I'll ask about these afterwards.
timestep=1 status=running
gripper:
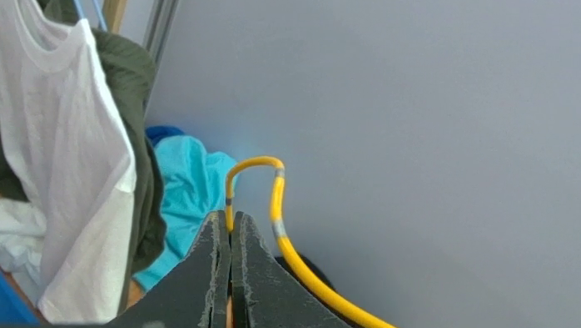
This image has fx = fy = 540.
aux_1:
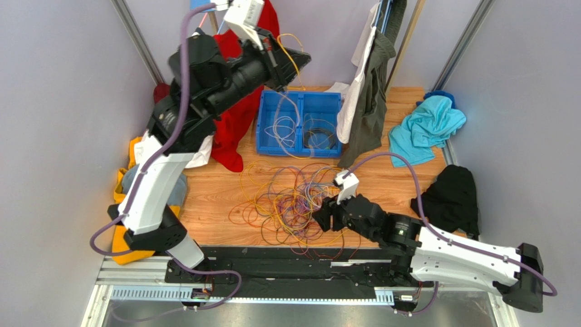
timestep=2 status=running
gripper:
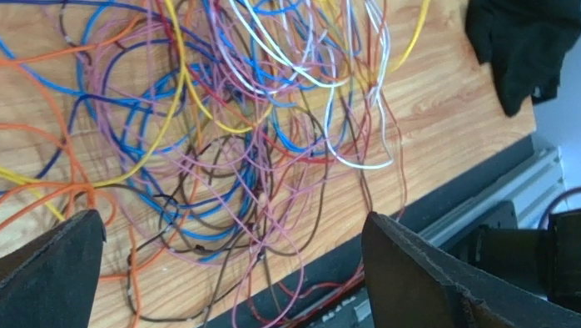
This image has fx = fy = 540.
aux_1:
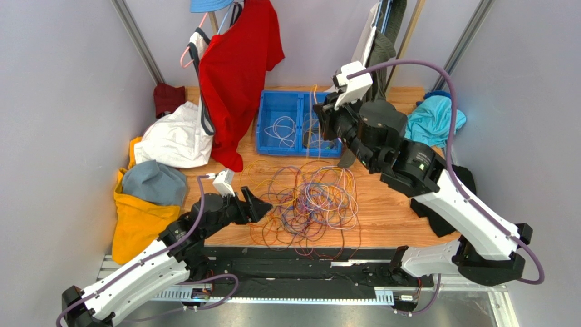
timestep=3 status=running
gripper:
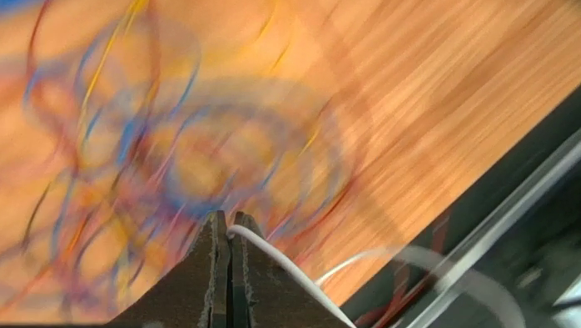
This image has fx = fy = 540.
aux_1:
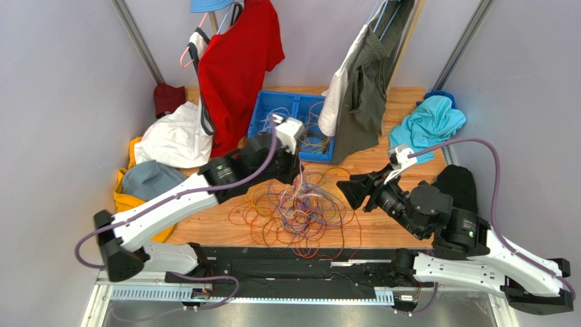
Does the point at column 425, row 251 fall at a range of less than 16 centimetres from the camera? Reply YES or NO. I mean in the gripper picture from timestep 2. YES
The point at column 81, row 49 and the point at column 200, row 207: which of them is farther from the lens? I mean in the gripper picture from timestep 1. the point at column 200, row 207
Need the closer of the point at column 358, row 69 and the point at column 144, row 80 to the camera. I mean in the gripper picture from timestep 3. the point at column 144, row 80
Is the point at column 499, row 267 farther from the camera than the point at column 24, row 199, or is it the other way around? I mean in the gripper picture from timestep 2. the point at column 499, row 267
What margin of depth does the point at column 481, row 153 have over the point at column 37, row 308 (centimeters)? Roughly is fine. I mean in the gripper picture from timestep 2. approx. 50 centimetres
